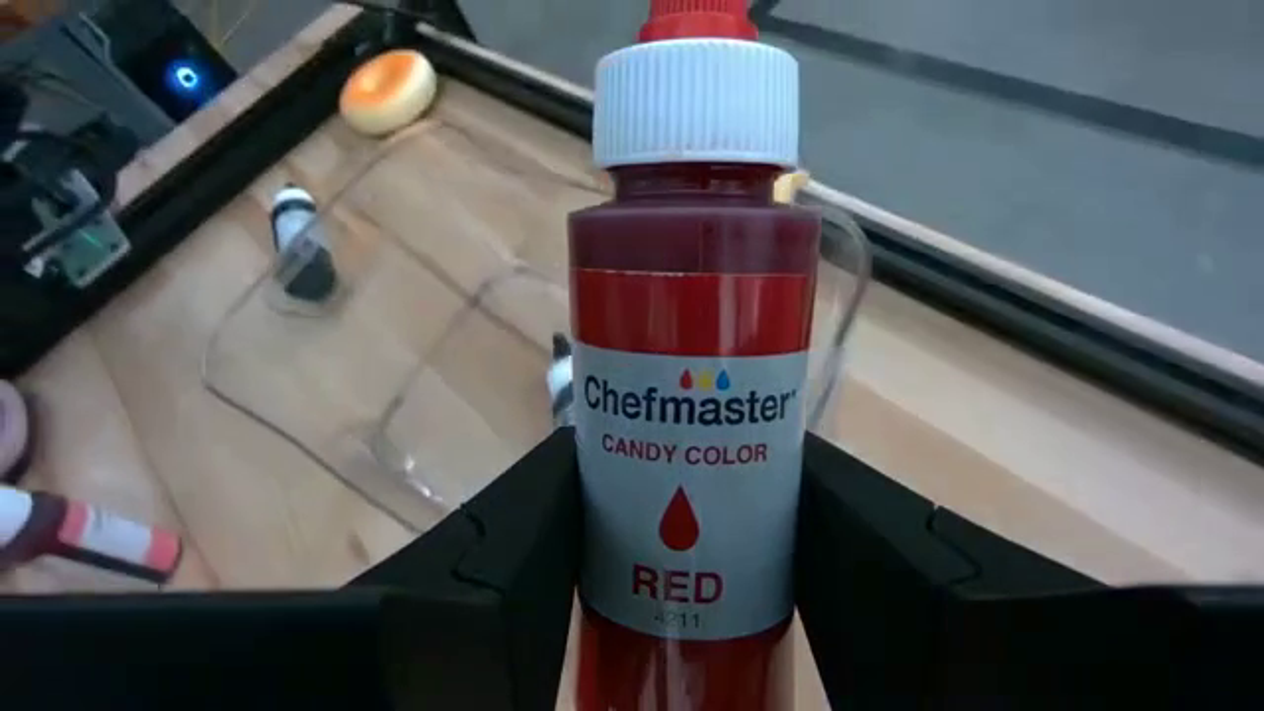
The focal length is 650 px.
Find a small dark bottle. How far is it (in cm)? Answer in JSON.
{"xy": [303, 245], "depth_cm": 43.4}
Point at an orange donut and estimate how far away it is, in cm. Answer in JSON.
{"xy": [390, 89], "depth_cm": 51.8}
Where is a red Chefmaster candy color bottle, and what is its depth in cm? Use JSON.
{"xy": [692, 397], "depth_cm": 8.2}
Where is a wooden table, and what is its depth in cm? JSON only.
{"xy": [160, 445], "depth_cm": 42.0}
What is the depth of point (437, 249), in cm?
44.0
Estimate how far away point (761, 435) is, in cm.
8.4
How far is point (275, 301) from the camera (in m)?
0.463
